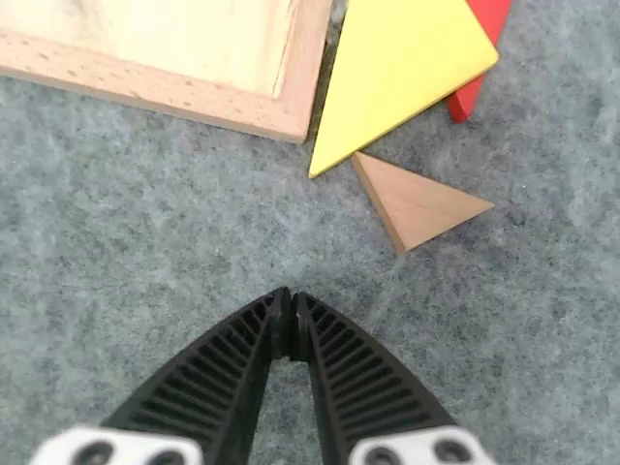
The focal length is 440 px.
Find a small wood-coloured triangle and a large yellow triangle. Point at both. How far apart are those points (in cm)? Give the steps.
Small wood-coloured triangle: pixel (421, 205), depth: about 13.8 cm
Large yellow triangle: pixel (401, 58), depth: about 13.6 cm
Gap across the image: about 4.6 cm
Depth gap = 13.8 - 13.6 = 0.2 cm
Distance = sqrt(gap across the image^2 + depth gap^2) = sqrt(4.6^2 + 0.2^2) = 4.6 cm
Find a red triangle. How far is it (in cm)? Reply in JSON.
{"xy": [475, 91], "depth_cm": 14.5}
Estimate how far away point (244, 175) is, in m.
0.137
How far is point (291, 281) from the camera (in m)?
0.137
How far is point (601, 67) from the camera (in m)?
0.163
